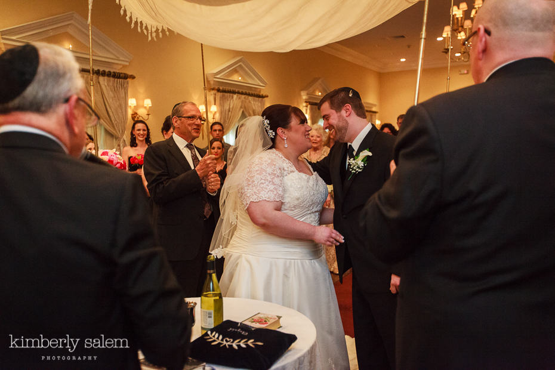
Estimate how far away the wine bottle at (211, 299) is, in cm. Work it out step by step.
Opposite edges: (211, 254), (211, 328)
Real size ≈ 29.9 cm
Apparent size = 328 − 254 = 74 px
Focal length ≈ 440 px
Depth = focal length × real size / apparent size = 440 × 29.9 / 74 = 177.8 cm
